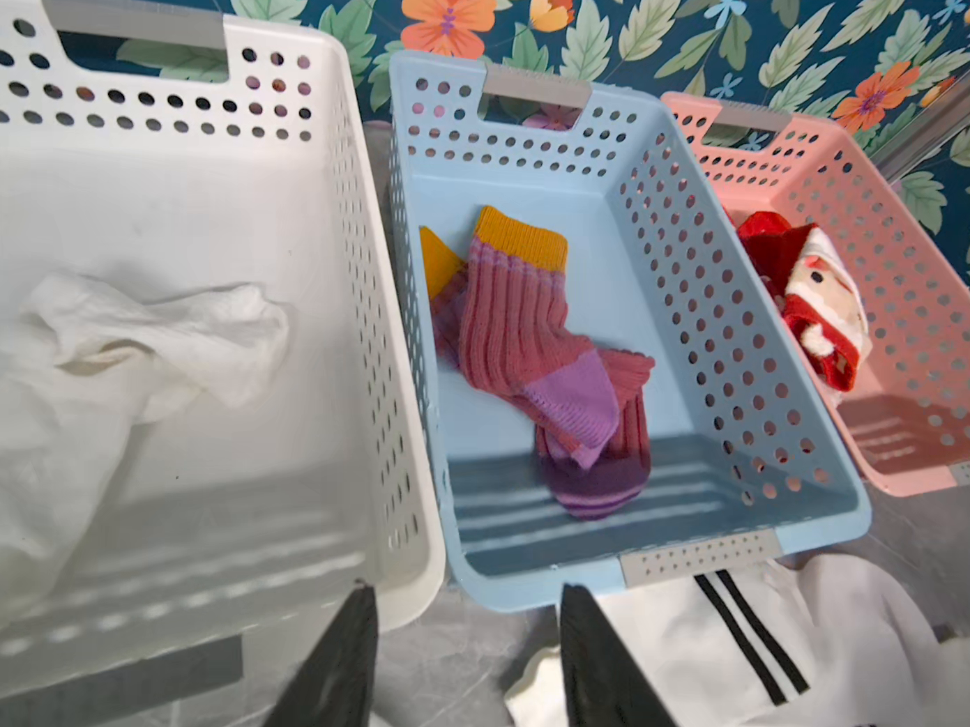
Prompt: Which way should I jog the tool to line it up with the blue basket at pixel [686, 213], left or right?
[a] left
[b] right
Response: b

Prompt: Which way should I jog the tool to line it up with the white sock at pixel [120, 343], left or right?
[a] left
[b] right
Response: a

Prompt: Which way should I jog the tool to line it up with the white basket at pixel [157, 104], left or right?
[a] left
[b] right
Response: a

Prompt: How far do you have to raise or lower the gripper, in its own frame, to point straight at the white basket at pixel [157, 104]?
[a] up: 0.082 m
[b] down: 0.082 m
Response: a

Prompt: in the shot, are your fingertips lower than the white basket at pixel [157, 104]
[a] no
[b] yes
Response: b

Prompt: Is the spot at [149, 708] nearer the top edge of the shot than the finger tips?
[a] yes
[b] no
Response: b

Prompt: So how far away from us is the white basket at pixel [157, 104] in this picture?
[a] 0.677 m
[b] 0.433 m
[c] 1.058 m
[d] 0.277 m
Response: d

